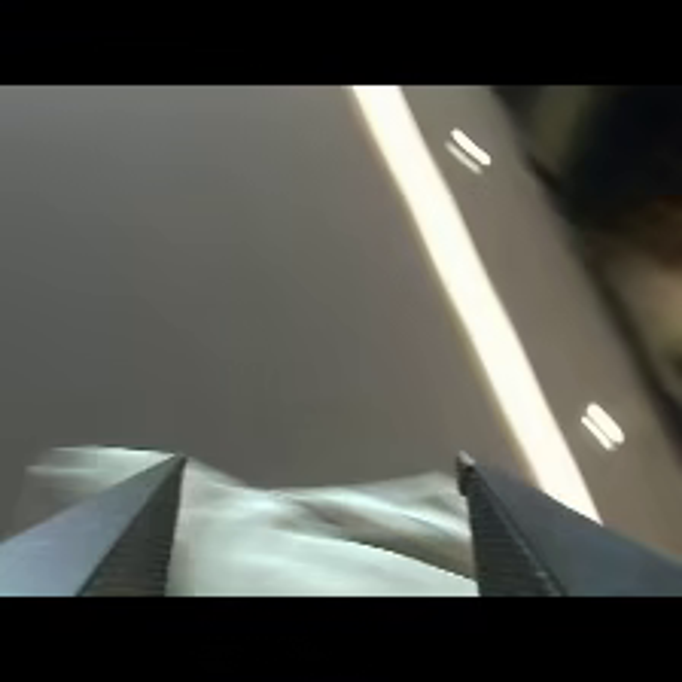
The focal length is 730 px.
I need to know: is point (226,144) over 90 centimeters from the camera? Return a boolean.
false

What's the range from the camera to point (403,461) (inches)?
18.4 inches

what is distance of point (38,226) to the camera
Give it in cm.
44.0 centimeters

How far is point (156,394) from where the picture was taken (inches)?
16.8 inches

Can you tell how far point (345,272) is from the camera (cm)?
50.8 centimeters

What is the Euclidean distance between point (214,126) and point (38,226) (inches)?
5.8 inches

